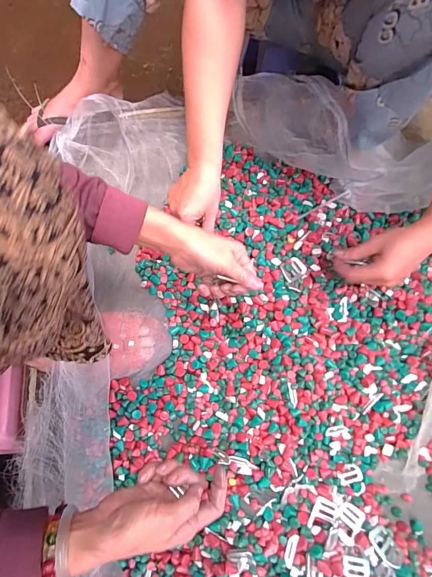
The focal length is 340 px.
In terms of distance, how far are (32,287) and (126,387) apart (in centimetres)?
36.4

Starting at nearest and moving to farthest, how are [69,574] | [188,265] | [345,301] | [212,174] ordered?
[69,574] → [188,265] → [212,174] → [345,301]

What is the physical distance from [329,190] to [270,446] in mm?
454

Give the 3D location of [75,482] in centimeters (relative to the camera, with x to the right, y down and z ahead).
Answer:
(-19.8, 27.5, 42.9)

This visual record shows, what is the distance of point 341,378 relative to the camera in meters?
0.52

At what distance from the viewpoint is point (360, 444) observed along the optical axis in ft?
1.60

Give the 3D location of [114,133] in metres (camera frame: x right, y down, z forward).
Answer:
(-0.202, -0.293, 0.660)

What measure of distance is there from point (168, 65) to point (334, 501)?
106.5 cm

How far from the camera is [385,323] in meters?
0.57

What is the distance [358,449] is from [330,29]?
62.2cm

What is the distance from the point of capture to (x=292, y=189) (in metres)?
0.65

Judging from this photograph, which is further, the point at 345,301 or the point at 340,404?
the point at 345,301

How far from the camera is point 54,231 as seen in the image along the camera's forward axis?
16.1 cm

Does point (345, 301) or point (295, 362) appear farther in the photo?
point (345, 301)

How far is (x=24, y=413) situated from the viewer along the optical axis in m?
0.47

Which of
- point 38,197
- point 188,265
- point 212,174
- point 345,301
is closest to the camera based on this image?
point 38,197

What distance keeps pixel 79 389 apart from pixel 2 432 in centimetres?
15.6

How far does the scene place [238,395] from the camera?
496 mm

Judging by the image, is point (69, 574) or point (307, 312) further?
point (307, 312)

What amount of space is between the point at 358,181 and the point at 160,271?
1.182 feet

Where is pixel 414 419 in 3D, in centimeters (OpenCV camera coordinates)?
(28.0, 19.5, 51.4)

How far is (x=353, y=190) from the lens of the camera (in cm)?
62.2

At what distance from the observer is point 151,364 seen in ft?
1.63
